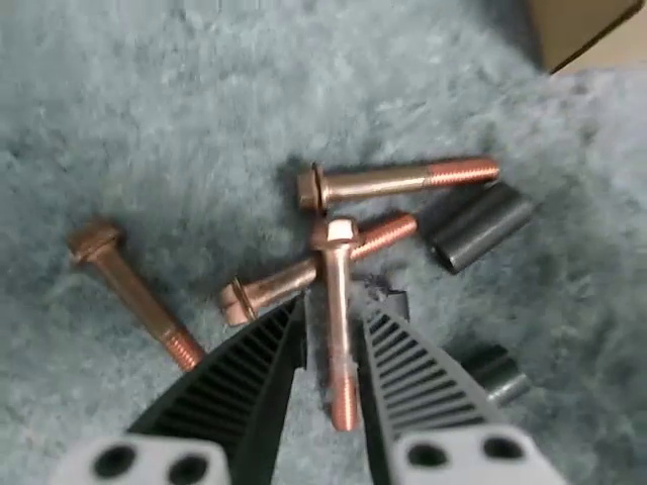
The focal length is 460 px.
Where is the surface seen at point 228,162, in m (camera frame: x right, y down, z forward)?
(-0.034, -0.028, 0.164)

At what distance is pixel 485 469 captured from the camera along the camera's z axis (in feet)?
0.22

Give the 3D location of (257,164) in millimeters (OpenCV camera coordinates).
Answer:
(-24, -28, 165)

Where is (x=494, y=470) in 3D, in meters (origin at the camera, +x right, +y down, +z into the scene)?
(0.025, 0.034, 0.068)

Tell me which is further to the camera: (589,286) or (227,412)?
(589,286)

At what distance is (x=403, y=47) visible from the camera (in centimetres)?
17.4

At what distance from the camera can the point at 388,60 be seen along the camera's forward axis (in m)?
0.17

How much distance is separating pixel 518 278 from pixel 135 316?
0.443 ft

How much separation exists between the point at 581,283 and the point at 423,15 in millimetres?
117

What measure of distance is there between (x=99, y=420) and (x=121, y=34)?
0.14 m

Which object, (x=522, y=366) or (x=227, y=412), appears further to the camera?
(x=522, y=366)

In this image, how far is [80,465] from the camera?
0.237 feet

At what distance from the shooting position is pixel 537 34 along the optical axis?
176 millimetres

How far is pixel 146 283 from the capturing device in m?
0.16

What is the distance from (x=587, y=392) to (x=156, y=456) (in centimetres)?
15.5

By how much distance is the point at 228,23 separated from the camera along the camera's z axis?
170 mm

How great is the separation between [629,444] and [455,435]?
136mm

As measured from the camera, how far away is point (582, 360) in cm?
16.7

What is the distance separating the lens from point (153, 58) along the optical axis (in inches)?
6.54

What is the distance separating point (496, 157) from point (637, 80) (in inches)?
2.65
